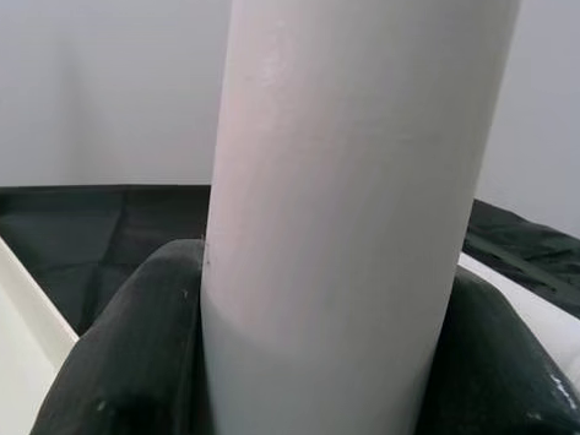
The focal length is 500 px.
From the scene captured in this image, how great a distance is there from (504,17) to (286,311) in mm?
44

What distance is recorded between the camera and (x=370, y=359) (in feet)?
0.206

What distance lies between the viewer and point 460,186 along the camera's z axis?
6.2 centimetres

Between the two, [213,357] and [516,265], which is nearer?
[213,357]

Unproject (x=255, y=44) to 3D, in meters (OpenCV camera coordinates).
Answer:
(-0.004, -0.021, 0.061)

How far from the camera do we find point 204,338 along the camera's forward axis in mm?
67

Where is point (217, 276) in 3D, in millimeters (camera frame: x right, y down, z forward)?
(-10, 8, 66)

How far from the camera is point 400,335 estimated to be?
63 millimetres

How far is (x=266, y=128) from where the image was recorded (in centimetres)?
6.0

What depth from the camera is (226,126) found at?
0.065 metres

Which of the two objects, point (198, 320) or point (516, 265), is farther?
point (516, 265)

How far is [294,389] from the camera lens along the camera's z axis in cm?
6.3

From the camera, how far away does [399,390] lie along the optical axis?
0.066 meters

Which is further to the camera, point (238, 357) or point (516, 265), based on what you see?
point (516, 265)

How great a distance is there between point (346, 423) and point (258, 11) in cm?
5.4

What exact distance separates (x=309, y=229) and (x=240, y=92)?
20 mm

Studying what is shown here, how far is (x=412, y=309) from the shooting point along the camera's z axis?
63mm

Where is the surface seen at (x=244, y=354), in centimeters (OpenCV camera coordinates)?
(-0.6, 1.8, 6.4)

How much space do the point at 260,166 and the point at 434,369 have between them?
0.037m

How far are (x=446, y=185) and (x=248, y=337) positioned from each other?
0.031 m
